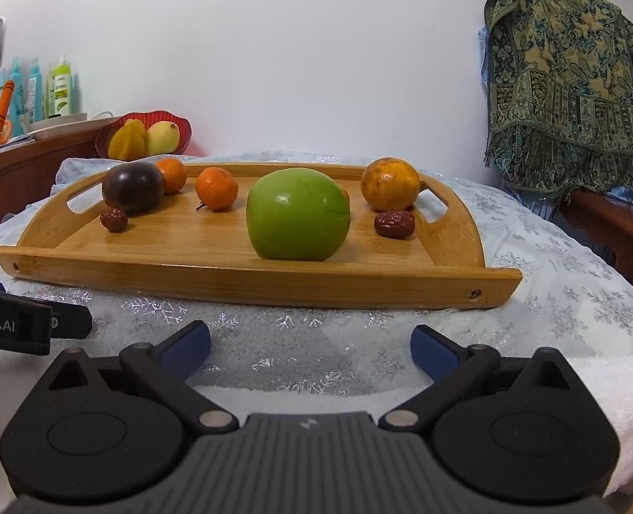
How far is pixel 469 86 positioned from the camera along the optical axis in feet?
2.005

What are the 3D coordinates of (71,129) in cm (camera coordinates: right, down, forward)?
(-50.1, -26.2, 47.0)

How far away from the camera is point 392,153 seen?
2.291 feet

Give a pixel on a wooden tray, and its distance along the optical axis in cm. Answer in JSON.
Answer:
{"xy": [246, 280], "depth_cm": 15.6}

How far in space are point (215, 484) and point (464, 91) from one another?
808mm

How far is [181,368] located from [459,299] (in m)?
0.141

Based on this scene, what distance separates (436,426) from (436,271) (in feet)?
0.374

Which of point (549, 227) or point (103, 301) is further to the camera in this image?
point (549, 227)

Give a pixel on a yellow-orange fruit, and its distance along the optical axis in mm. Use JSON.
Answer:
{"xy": [389, 184], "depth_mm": 253}

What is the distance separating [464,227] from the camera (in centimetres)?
19.7

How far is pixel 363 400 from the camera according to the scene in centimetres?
12.0

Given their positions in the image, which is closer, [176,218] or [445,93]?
[176,218]

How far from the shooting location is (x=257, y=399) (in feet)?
0.388

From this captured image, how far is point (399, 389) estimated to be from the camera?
126mm

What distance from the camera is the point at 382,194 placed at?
0.257m

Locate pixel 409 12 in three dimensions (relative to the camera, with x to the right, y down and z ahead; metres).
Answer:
(0.216, -0.558, 0.545)

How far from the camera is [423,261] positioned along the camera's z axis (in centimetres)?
20.1

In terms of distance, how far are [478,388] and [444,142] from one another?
72.9cm

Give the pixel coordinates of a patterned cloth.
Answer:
(566, 103)

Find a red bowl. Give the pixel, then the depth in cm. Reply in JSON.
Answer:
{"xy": [145, 135], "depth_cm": 51.1}

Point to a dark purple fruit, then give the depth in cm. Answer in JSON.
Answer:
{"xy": [132, 187], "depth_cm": 24.0}

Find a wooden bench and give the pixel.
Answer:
(613,231)

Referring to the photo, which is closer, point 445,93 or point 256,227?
point 256,227
